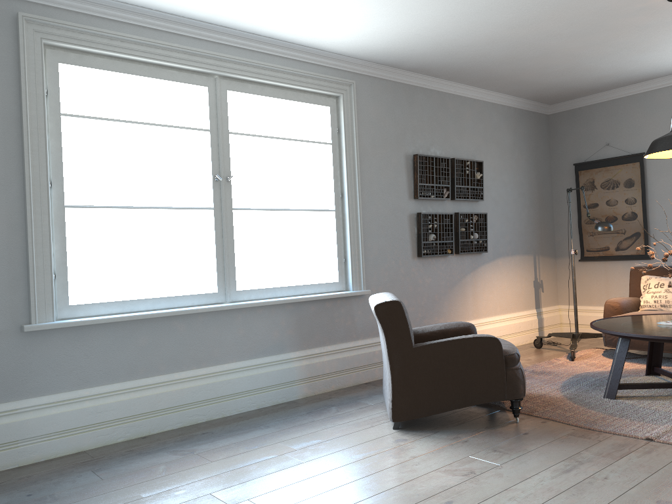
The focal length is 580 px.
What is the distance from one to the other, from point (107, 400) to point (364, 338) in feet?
7.10

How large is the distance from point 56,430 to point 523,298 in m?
4.90

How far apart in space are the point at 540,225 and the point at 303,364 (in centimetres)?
369

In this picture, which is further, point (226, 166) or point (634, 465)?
point (226, 166)

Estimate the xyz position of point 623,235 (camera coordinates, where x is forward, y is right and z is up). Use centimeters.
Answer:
(635, 313, 14)

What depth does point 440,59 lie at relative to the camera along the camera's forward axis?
506cm

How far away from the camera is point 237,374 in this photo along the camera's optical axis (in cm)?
414

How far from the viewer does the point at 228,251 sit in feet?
13.8

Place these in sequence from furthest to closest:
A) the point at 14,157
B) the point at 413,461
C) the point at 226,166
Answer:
the point at 226,166, the point at 14,157, the point at 413,461

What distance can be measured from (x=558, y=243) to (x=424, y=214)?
242 centimetres

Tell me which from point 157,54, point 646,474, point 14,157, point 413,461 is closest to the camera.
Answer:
point 646,474

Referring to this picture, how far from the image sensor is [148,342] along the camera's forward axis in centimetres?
376

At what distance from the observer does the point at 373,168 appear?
5118 millimetres

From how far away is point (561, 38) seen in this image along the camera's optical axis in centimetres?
469

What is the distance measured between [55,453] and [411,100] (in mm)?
4056

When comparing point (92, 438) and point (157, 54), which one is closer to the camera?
point (92, 438)

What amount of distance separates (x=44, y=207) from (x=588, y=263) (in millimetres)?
5676

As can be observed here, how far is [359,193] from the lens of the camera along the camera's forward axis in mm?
4943

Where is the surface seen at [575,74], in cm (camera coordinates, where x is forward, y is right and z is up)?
(571, 235, 170)

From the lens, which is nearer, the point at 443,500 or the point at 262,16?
the point at 443,500

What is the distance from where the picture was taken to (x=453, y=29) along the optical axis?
438 cm

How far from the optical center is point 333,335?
474 cm

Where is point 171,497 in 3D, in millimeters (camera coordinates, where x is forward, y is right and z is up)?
(2692, -760, -1151)
